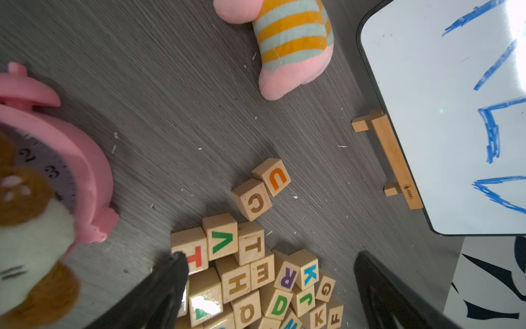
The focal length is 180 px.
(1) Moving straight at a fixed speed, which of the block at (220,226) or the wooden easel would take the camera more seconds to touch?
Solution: the wooden easel
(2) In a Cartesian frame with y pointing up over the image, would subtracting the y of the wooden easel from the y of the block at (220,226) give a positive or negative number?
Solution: negative
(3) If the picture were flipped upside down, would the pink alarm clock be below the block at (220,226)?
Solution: yes
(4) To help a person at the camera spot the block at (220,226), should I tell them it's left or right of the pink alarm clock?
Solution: right
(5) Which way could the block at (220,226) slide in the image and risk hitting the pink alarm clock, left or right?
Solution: left
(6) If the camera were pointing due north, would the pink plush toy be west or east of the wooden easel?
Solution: west
